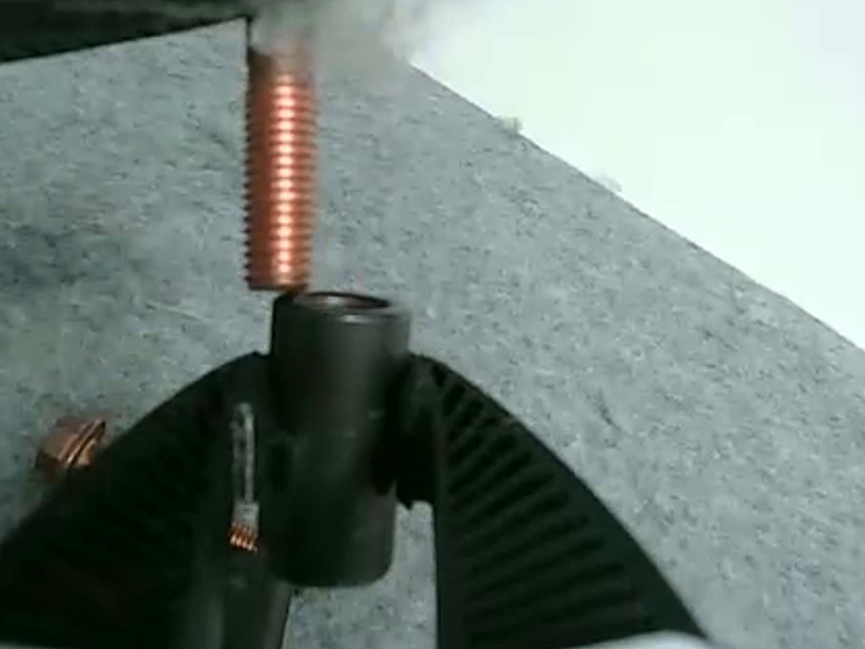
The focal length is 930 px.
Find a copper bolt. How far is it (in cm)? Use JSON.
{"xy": [75, 441], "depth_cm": 23.0}
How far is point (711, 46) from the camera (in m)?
0.445
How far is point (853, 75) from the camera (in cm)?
41.3
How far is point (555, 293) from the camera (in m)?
0.386
